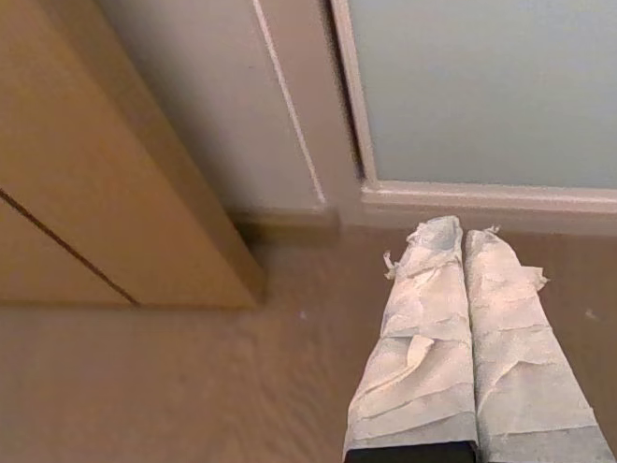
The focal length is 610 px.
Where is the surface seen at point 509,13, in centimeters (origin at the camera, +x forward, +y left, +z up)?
(47.5, -16.0, 17.4)

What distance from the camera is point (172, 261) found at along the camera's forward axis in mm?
645

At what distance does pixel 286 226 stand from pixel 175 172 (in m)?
0.259

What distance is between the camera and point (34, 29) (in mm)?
374

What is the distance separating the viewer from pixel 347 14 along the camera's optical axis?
1.636 ft

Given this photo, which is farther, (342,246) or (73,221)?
(342,246)

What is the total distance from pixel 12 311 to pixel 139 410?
0.229 m

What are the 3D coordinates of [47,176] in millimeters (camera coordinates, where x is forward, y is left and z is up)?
(520, 204, 43)

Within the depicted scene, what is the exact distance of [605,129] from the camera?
578 millimetres

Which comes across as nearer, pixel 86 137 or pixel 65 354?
pixel 86 137

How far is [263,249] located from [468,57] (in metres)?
0.377

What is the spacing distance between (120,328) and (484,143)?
1.618ft

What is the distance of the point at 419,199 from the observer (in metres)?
0.729

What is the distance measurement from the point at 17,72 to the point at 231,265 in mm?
289

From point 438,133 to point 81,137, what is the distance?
0.333 metres

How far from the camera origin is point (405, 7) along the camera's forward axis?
1.598ft

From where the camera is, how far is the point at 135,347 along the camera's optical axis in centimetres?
77.0

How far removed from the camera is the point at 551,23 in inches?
18.71

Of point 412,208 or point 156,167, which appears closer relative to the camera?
point 156,167

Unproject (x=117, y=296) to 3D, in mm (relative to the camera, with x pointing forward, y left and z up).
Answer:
(753, 221, -77)

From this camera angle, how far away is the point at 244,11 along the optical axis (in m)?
0.486
